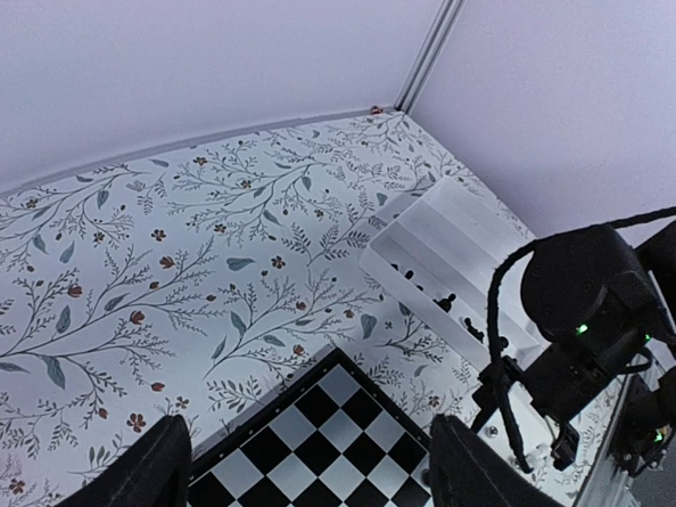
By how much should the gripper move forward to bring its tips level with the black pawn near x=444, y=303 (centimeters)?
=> 31.9 cm along the approach axis.
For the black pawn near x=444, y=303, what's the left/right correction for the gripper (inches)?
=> 6.6 in right to line up with the black pawn near x=444, y=303.
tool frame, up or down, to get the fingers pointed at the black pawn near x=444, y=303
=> In the gripper frame, pointing straight at the black pawn near x=444, y=303 requires the gripper to move down.
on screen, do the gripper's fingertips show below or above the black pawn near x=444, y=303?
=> In the frame, the gripper's fingertips are below the black pawn near x=444, y=303.
